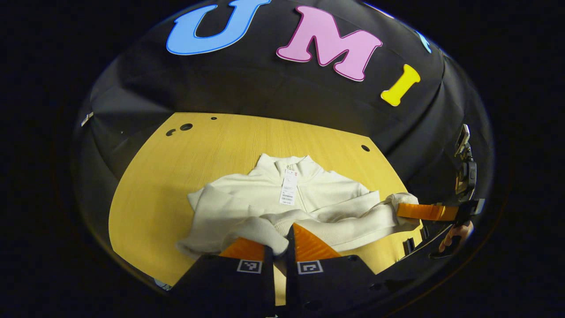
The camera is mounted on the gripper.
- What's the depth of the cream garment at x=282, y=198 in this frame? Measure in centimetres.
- Somewhere near 33.9 centimetres.
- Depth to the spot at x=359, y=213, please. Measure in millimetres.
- Looks like 315 millimetres.
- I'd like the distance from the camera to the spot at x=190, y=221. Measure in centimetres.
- It's 24.1 centimetres away.
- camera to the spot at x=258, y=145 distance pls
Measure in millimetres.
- About 474 millimetres from the camera.
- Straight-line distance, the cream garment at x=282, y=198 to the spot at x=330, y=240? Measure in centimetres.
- Best guess: 21.7 centimetres.
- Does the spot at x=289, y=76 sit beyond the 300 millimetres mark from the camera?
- Yes
